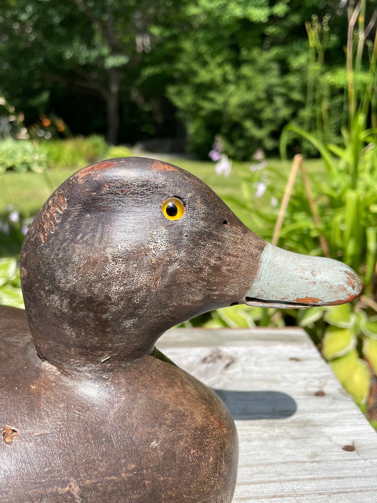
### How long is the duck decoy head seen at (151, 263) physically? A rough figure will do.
13 cm.

